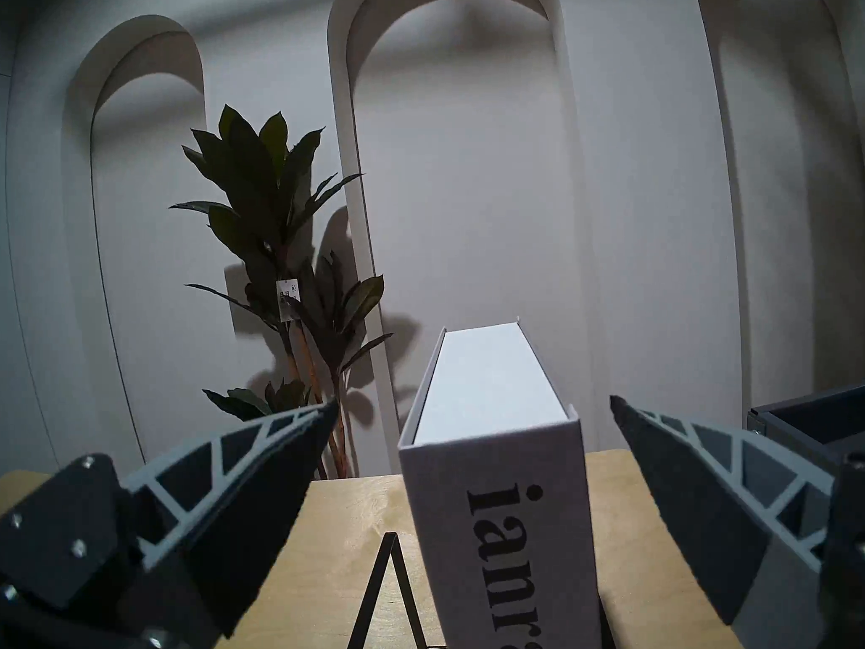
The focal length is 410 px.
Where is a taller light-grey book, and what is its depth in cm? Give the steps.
Location: (490, 448)
Edges: (416, 532), (590, 514)
Size in the image = √((590 - 416)² + (532 - 514)²) = 175 px
Physical size ≈ 4.6 cm
Depth = focal length × physical size / size in the image = 410 × 4.6 / 175 = 10.8 cm
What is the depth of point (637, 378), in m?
1.391
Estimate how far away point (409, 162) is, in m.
1.526
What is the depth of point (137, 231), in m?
1.579
